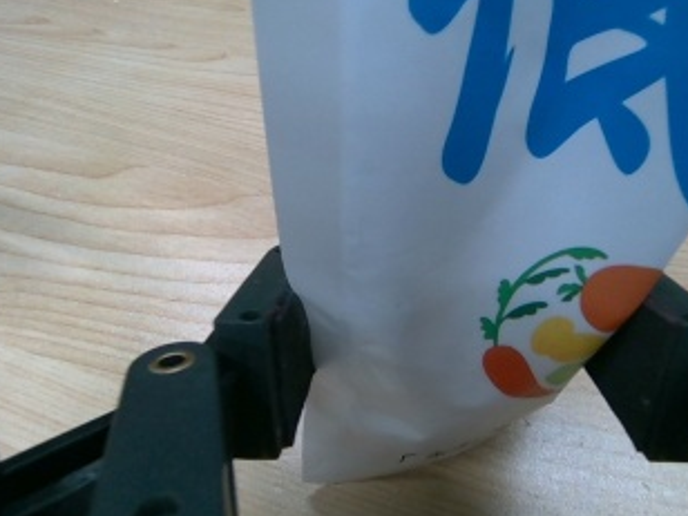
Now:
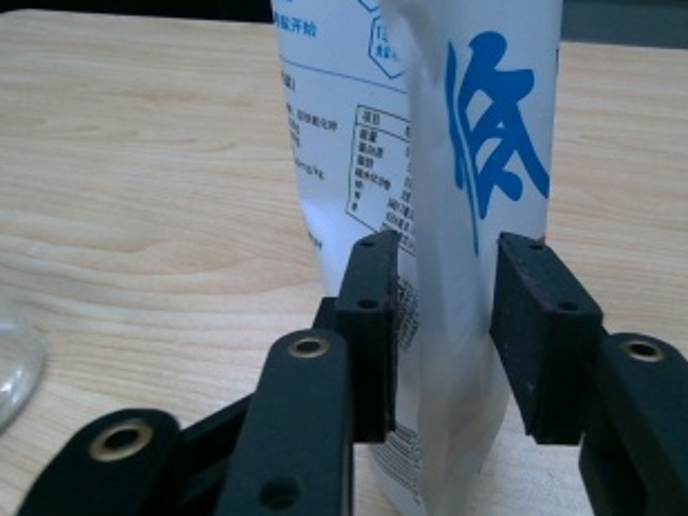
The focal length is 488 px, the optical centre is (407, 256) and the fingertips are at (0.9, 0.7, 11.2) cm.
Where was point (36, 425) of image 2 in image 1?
out of view
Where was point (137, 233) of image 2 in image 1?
[105, 155]
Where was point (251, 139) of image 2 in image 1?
[245, 50]
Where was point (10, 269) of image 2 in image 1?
out of view
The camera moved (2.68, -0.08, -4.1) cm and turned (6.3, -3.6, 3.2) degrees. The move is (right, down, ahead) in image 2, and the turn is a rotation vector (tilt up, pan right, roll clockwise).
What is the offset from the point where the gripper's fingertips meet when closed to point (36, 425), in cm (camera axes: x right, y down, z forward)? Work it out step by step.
Match in image 1: out of view, so can't triangulate
Depth: about 17.6 cm
Right of the camera: about -13.6 cm
Down from the camera: about 6.2 cm
From the fingertips = (right, down, depth) - fingertips = (-13.6, 6.2, 17.6) - (0.9, 0.7, 11.2) = (-14.5, 5.5, 6.4) cm
Between the fingers? no
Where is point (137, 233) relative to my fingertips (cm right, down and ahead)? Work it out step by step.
Match in image 1: (105, 155)
Lens distortion: small
Corrected for the turn = (105, 155) rotated by (-6.3, 3.6, -3.2) degrees = (146, 228)
Shift in x = 146 - 137 = 9 px, too small to triangulate
Depth: about 25.6 cm
Right of the camera = (x - centre x) * depth / focal length = (137 - 407) * 25.6 / 488 = -14.2 cm
Down from the camera = (y - centre y) * depth / focal length = (233 - 256) * 25.6 / 488 = -1.2 cm
From the fingertips = (right, down, depth) - fingertips = (-14.2, -1.2, 25.6) - (0.9, 0.7, 11.2) = (-15.1, -1.9, 14.4) cm
Between the fingers? no
